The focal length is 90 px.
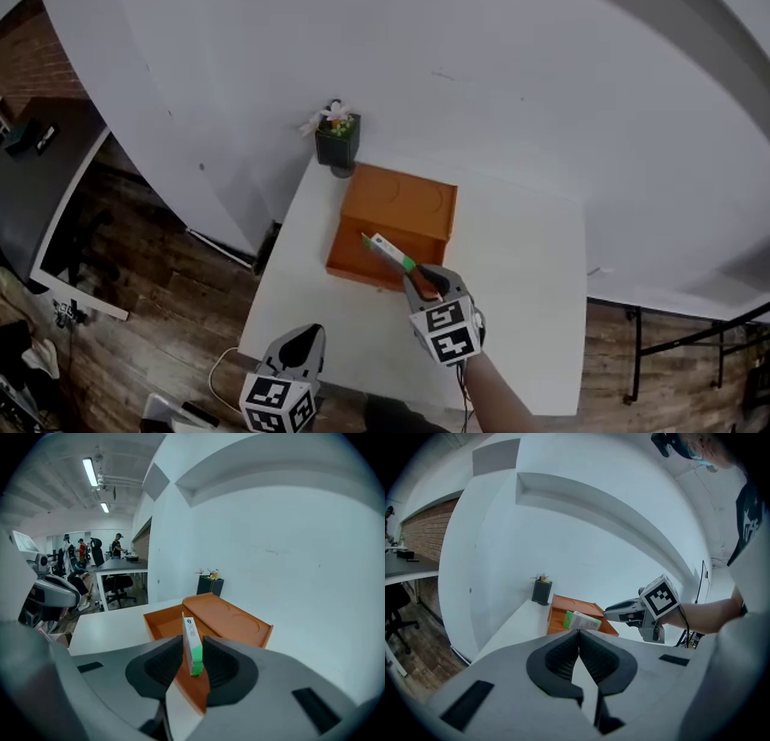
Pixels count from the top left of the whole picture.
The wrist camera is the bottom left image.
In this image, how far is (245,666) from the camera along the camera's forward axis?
0.132 ft

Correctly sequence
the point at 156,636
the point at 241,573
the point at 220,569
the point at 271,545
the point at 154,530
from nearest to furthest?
the point at 156,636
the point at 271,545
the point at 241,573
the point at 220,569
the point at 154,530

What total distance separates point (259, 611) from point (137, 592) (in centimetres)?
245.0

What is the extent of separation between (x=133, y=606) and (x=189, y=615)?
177.8 cm

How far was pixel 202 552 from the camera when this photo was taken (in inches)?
22.76

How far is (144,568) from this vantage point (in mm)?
1288

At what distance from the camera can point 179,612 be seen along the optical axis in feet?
0.971

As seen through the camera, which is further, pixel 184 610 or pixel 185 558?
pixel 185 558

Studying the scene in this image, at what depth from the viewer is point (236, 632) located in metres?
0.199

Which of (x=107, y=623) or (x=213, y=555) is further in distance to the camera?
(x=213, y=555)

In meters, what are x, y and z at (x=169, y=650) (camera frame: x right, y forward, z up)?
(-0.020, 0.074, -0.057)

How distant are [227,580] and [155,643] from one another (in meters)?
0.444

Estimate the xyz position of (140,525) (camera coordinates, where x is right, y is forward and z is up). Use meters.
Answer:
(-1.186, 1.800, 1.421)

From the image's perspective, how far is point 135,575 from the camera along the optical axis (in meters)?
3.250

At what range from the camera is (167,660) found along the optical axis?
0.069m

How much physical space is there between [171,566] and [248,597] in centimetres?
58.2

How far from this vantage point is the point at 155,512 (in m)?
0.741
